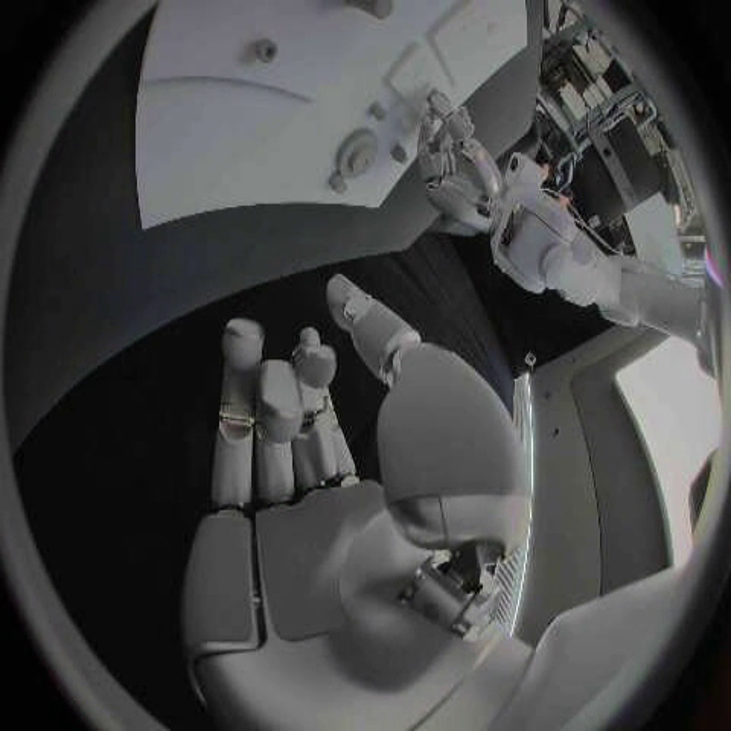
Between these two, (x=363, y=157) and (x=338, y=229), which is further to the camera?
(x=338, y=229)

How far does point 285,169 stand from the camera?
17.4 centimetres

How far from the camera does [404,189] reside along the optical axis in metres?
0.371

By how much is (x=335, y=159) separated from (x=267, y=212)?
10.0 cm

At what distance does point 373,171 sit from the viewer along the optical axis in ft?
0.872

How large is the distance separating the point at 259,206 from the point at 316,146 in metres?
0.084

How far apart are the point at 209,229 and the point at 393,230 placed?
19.40 inches

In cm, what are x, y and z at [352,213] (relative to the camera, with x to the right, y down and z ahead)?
(-1.3, -22.5, 34.3)

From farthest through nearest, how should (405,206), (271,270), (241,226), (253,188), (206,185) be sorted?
(405,206) → (271,270) → (241,226) → (253,188) → (206,185)

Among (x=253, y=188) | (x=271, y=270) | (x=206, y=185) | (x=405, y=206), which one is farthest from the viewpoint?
(x=405, y=206)

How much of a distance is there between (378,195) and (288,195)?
0.646 feet

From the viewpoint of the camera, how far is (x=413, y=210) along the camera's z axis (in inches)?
19.52

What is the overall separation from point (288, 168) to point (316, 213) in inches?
4.14

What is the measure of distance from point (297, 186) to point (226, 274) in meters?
0.140

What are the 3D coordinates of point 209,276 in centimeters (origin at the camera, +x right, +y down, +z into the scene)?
(-20.0, -9.4, 22.0)

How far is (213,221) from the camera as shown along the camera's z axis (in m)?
0.164

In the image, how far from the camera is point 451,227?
1.008m

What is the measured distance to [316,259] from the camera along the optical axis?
15.83 inches

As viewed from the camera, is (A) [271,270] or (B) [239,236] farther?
(A) [271,270]

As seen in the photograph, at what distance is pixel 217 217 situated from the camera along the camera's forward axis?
163mm

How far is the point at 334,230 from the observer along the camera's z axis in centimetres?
35.4

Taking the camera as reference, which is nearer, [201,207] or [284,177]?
[201,207]

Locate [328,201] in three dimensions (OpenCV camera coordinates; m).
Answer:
(-0.047, -0.194, 0.266)
